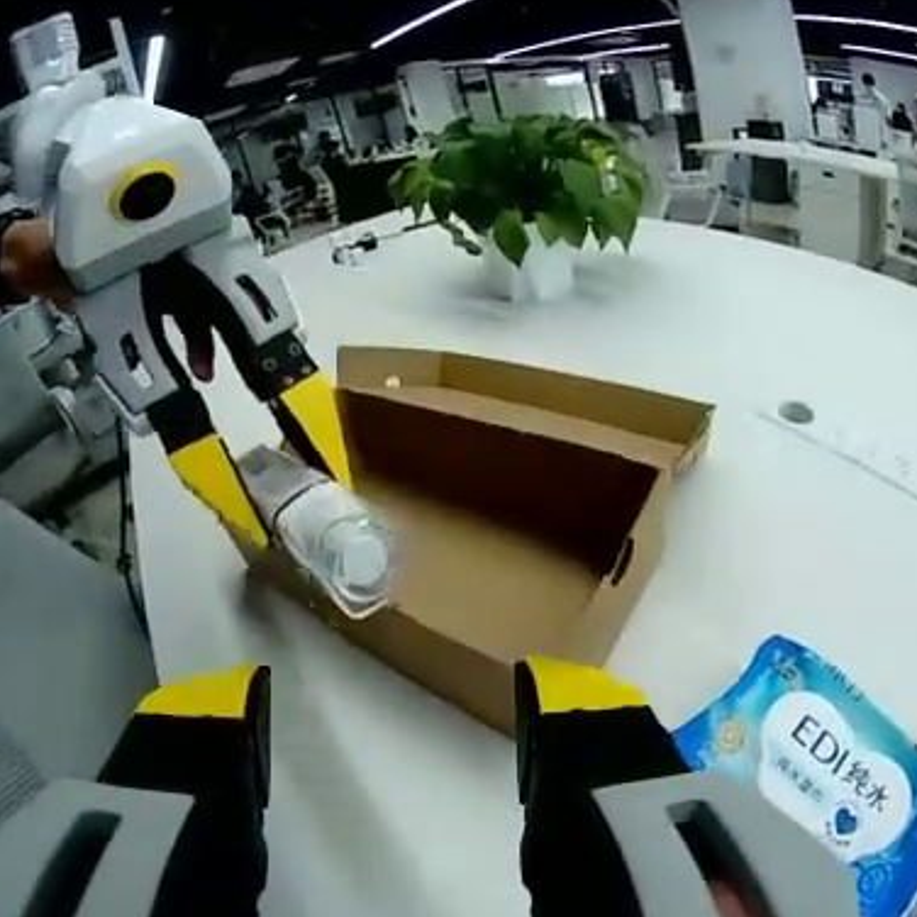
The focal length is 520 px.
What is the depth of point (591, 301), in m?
0.694
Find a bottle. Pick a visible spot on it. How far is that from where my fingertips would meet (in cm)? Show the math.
Where the fingertips would meet: pixel (432, 652), depth ≈ 12.8 cm
Bottle: pixel (342, 547), depth ≈ 14.1 cm
Forward = object depth − fingertip depth = 14.1 − 12.8 = 1.3 cm
Right of the fingertips ≈ -2.4 cm
Down from the fingertips ≈ -2.6 cm
Distance = √(forward² + right² + down²) = √(1.3² + (-2.4)² + (-2.6)²) = 3.8 cm
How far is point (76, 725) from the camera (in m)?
0.257
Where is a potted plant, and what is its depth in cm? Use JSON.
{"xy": [520, 189], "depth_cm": 60.2}
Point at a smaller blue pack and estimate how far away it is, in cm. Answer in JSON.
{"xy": [764, 730], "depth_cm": 16.4}
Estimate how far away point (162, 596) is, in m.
0.414
